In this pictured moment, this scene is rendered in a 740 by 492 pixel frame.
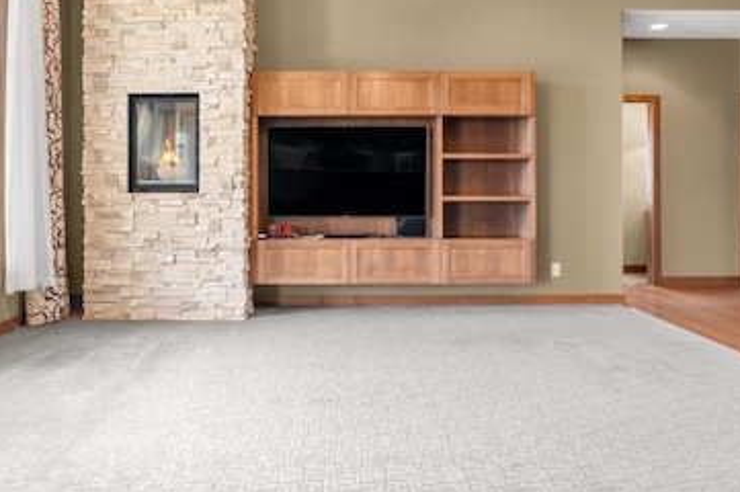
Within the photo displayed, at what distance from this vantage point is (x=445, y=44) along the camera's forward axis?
607cm

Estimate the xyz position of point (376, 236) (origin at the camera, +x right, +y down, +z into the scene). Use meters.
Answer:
(0.04, -0.10, 6.03)

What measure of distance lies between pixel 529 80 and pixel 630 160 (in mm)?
3491

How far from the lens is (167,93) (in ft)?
17.1

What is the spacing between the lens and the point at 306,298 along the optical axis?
237 inches

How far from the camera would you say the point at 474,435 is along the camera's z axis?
2772 mm

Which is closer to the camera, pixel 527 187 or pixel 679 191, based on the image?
pixel 527 187

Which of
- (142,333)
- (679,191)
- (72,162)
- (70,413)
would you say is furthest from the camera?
(679,191)

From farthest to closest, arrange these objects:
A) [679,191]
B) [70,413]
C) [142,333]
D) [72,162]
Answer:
[679,191], [72,162], [142,333], [70,413]

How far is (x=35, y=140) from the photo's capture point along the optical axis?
4.72 m

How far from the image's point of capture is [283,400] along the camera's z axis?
3.18 m

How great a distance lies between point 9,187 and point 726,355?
508 cm

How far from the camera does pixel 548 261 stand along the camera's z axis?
20.5 ft

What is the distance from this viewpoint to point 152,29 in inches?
202

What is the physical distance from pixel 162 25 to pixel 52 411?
3.44m

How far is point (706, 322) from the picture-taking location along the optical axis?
217 inches

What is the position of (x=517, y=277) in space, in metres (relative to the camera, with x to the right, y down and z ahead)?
(1.32, 0.28, 5.86)

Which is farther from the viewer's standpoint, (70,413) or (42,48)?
(42,48)

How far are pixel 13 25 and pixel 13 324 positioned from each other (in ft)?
7.51

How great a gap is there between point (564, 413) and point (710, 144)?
591 centimetres

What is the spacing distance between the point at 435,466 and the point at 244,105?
3742 mm

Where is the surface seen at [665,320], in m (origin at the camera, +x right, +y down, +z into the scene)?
(2.45, 0.61, 5.53)

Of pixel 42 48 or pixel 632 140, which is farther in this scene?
pixel 632 140
